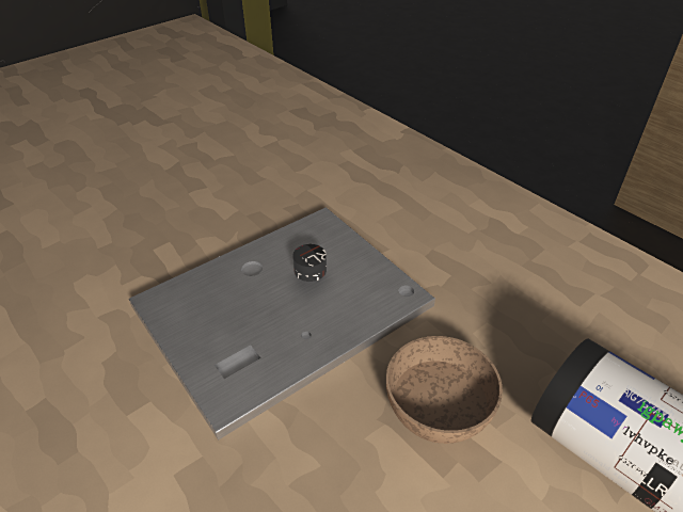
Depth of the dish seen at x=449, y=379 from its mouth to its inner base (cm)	2.1
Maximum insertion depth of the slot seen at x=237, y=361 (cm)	0.6
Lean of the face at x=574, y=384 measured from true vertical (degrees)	56
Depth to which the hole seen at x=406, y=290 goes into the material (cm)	0.5
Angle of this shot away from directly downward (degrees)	47
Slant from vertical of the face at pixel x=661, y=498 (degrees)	5
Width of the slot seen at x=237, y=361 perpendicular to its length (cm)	1.5
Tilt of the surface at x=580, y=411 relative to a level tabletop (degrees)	54
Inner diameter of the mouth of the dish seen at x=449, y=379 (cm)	7.4
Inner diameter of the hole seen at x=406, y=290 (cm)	1.3
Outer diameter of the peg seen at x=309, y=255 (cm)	2.8
